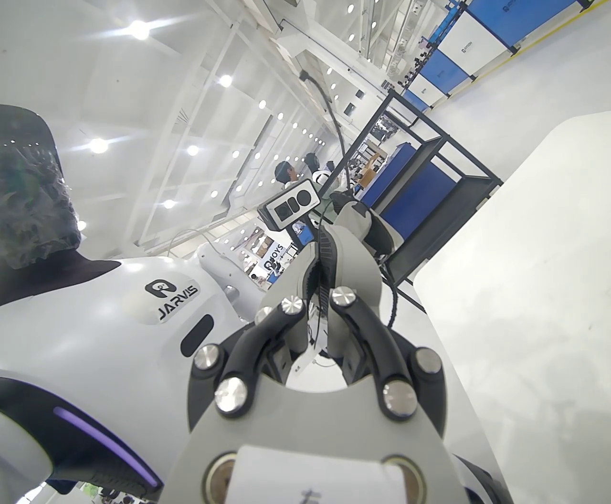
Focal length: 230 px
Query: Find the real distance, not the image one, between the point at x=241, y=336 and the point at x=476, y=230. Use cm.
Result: 70.5 centimetres
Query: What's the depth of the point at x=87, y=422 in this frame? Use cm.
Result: 18.7 centimetres
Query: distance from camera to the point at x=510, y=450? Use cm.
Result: 26.6 centimetres
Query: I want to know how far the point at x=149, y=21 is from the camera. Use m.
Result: 2.588 metres
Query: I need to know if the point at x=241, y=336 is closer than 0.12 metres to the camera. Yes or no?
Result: Yes
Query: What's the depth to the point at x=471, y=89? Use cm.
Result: 390.6 centimetres
